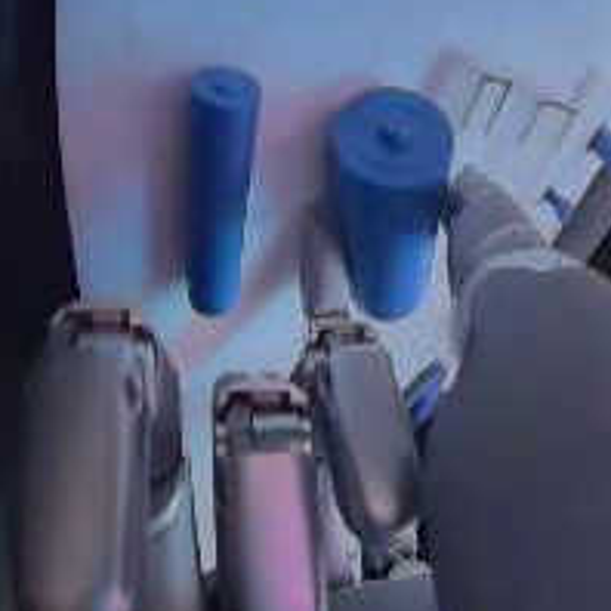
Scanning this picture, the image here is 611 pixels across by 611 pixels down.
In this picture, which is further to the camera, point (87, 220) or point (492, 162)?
point (492, 162)

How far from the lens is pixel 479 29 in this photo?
119 mm

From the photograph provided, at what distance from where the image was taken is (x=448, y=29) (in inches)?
4.45

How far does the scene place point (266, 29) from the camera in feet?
0.29

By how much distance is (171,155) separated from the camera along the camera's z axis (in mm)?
94

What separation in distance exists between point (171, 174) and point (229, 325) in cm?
5.7

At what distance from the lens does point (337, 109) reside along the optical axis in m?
0.11

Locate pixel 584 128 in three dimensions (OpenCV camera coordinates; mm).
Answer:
(171, -95, 213)

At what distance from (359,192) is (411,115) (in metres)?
0.03

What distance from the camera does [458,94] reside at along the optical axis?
12.5 cm

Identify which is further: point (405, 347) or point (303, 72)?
point (405, 347)

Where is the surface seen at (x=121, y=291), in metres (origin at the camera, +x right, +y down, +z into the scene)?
(-0.049, -0.003, 0.108)

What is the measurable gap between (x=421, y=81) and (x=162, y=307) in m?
0.10

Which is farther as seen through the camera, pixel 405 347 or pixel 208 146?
pixel 405 347

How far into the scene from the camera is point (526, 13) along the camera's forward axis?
0.12 m

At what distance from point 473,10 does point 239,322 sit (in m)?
0.11

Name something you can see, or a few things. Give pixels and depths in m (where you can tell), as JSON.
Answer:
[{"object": "thinner blue peg", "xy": [217, 183], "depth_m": 0.086}, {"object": "short blue cylinder", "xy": [390, 199]}]

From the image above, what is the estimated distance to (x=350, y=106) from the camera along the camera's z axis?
0.371ft
